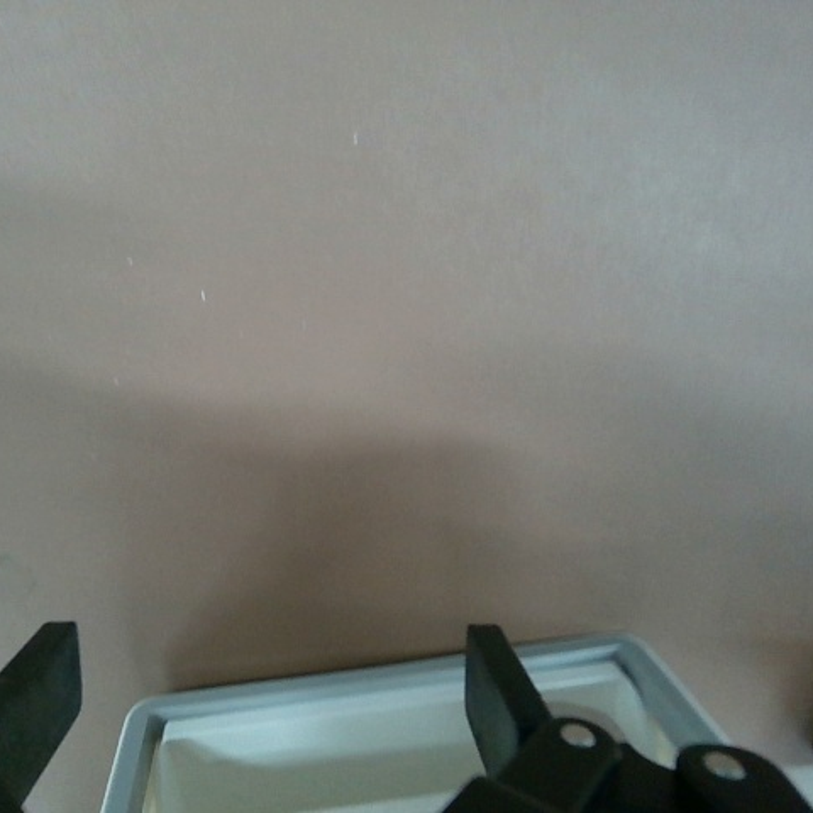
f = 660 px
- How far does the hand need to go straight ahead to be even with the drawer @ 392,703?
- Roughly 7.3 inches
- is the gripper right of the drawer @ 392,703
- No
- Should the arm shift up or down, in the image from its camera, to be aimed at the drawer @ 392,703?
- Down
